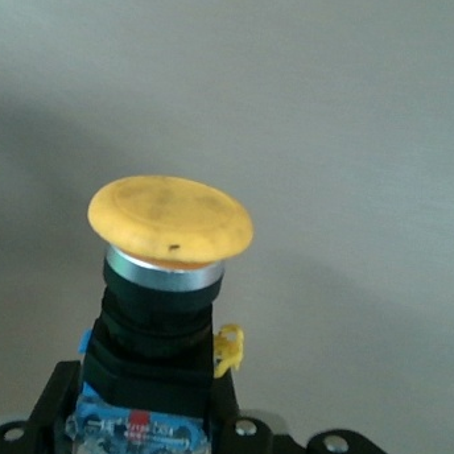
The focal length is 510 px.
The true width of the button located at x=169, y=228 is 4.1 cm.
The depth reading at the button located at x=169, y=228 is 11.8 cm.
